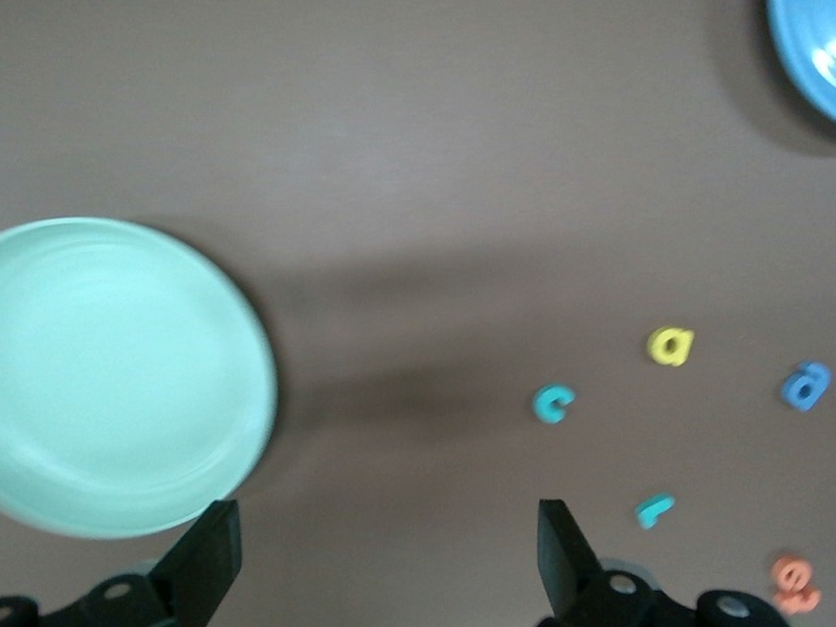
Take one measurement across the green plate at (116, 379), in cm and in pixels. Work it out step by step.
True span ≈ 19.4 cm
Edges: (139, 226), (139, 536)
Span in pixels = 536 − 226 = 310 px
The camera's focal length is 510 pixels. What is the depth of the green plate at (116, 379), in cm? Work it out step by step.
Distance from the camera = focal length × true span / span in pixels = 510 × 19.4 / 310 = 31.9 cm
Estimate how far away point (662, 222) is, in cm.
33.3
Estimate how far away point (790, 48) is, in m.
0.295
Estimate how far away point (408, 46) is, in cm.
29.9
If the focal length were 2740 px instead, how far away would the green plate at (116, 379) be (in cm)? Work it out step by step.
Distance from the camera = focal length × true span / span in pixels = 2740 × 19.4 / 310 = 171.5 cm
